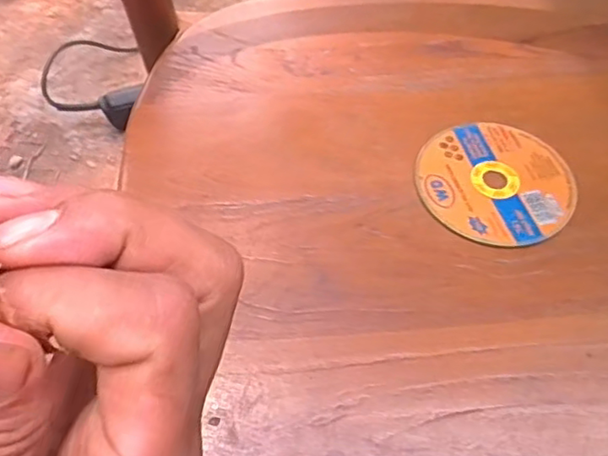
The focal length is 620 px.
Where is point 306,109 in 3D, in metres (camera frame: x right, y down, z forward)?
(0.002, -0.084, 0.440)

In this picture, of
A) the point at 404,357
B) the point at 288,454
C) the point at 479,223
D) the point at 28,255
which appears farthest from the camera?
the point at 479,223

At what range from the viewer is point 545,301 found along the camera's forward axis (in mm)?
354

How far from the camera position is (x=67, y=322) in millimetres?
121

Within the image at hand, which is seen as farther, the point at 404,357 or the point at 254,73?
the point at 254,73

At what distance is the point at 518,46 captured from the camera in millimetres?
485

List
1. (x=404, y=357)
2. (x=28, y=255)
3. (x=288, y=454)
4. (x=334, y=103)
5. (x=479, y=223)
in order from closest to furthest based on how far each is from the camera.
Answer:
(x=28, y=255) → (x=288, y=454) → (x=404, y=357) → (x=479, y=223) → (x=334, y=103)

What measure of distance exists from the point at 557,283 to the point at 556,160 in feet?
0.316

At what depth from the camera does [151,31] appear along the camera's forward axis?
0.473 m

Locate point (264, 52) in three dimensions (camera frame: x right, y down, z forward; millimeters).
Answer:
(-30, -134, 474)

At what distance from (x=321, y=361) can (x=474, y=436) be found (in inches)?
3.32

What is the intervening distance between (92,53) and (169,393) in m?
1.105

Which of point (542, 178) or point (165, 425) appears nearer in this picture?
point (165, 425)

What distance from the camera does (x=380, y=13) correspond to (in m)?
0.505

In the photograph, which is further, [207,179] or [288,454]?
[207,179]

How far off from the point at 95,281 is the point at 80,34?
1.148 metres

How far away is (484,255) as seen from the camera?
37.2cm

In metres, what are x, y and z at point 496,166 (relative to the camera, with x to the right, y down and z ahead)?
(0.128, -0.041, 0.409)

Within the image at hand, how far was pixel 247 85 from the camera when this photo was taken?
17.68 inches

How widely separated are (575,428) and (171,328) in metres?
0.261

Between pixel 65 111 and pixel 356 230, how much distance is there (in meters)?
0.774

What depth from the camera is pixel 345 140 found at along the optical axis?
1.387 ft

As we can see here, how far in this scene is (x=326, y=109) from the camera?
0.443 metres
